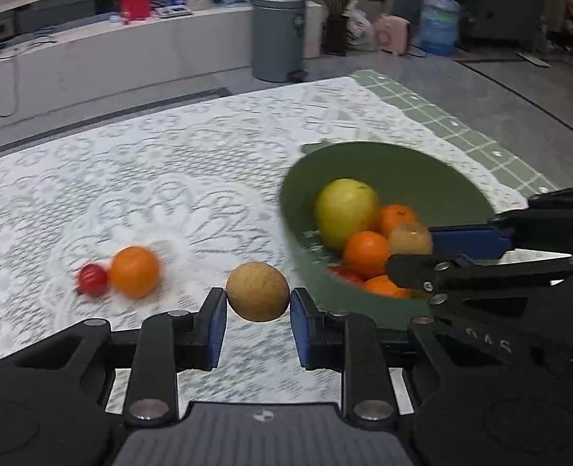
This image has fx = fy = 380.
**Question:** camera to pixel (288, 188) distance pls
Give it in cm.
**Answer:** ~33.0 centimeters

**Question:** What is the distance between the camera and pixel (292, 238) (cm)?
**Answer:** ~27.6 centimeters

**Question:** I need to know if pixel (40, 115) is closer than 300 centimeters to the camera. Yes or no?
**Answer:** yes

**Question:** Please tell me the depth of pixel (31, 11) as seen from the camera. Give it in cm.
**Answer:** ~129.7 centimeters

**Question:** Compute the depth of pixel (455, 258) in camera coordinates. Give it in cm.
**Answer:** ~15.9 centimeters

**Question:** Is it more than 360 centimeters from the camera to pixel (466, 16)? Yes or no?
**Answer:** no

